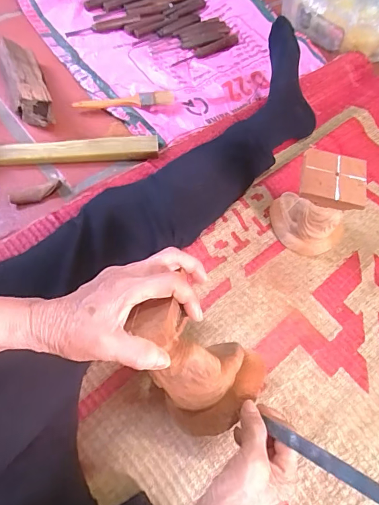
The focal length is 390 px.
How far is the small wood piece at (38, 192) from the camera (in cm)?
60.9
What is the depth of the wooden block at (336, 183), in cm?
47.5
